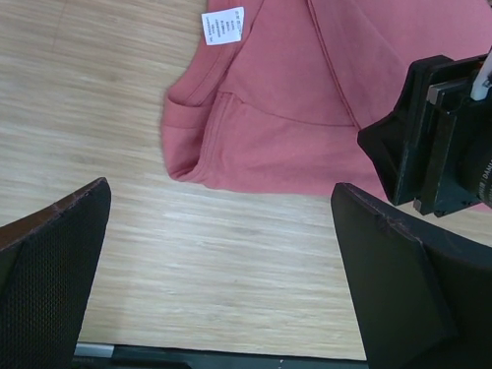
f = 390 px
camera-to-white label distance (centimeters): 31.1
